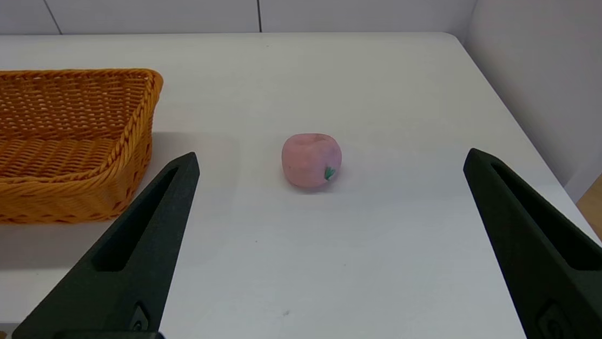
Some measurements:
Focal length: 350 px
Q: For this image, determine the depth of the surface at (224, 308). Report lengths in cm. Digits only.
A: 29.5
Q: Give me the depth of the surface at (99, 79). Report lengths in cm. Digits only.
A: 41.4
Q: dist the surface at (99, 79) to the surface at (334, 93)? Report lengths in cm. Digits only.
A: 31.1
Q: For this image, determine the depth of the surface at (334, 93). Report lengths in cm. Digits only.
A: 52.6
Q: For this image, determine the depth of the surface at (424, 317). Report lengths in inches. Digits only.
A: 11.2
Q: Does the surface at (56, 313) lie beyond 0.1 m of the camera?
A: no
